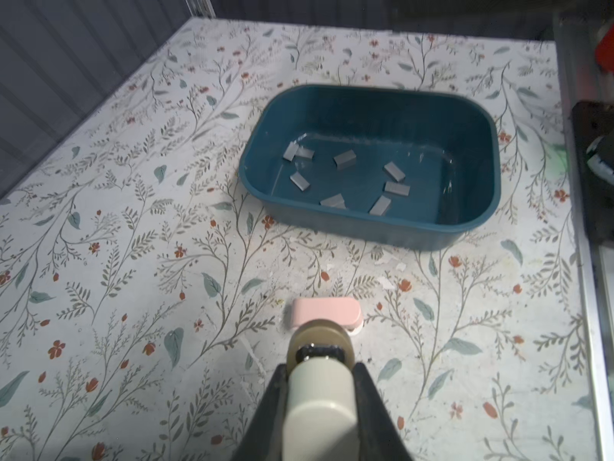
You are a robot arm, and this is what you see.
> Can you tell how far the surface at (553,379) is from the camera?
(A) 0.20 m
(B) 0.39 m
(A)
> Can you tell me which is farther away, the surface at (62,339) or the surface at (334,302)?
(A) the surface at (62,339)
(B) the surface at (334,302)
(A)
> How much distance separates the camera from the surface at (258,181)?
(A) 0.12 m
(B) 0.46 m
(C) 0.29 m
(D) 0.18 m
(C)
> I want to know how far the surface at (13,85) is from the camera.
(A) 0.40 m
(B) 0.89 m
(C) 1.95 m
(A)
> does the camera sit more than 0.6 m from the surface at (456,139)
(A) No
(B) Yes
(A)
